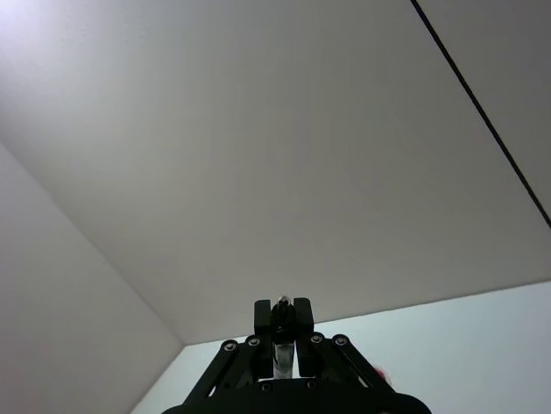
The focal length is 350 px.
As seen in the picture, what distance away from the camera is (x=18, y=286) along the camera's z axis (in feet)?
2.45

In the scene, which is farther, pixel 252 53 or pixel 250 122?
pixel 250 122

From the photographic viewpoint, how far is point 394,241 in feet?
1.61

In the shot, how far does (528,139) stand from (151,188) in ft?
1.97

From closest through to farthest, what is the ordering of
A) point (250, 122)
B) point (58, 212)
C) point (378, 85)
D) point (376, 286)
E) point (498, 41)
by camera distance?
1. point (498, 41)
2. point (378, 85)
3. point (250, 122)
4. point (376, 286)
5. point (58, 212)

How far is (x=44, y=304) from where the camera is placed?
76.6 cm

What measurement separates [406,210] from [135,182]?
518 millimetres

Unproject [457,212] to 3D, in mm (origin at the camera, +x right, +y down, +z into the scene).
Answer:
(224, 7, 424)

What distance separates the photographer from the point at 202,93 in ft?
1.65

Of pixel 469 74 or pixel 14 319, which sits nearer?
pixel 469 74

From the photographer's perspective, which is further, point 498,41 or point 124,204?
point 124,204

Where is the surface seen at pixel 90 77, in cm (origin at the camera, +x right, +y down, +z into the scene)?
(-31.9, -22.4, 59.0)

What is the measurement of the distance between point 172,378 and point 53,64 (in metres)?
0.73

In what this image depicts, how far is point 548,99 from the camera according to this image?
1.043 feet

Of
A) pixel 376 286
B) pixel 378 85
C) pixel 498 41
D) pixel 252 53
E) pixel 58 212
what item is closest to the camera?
pixel 498 41

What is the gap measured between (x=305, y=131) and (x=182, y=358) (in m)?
0.73

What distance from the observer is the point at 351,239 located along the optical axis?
0.53 metres

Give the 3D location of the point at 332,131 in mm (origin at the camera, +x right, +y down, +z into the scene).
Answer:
(73, -97, 441)

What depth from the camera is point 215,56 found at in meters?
0.46

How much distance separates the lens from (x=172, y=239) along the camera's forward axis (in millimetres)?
750

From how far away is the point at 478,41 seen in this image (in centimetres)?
31.8

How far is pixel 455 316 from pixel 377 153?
0.787 feet

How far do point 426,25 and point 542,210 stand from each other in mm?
236
